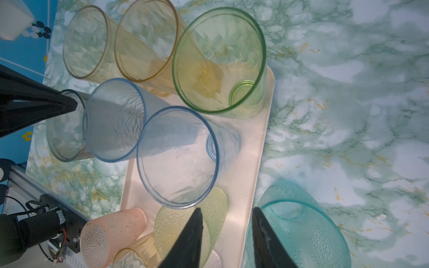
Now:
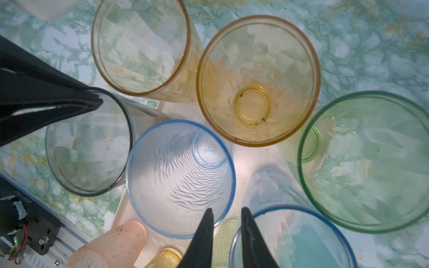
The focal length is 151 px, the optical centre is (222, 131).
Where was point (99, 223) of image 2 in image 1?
hidden
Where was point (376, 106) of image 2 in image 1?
[221, 23]
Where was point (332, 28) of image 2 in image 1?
[254, 1]
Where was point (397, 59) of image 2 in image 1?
[316, 1]
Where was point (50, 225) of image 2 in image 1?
[80, 226]
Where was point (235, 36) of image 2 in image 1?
[134, 20]
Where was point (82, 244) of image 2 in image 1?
hidden
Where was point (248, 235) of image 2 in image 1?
on the gripper
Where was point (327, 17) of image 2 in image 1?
out of view
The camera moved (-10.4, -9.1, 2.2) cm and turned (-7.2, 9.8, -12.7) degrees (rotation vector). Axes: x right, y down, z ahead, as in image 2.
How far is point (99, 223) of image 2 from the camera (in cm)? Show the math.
Same point in image 1: hidden, so can't triangulate
Depth by eye ≈ 29.5 cm
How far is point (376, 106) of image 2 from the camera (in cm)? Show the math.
Same point in image 1: (221, 23)
Lens distortion: small, but non-square pixels can throw off triangulation
Depth by eye ≈ 10.0 cm
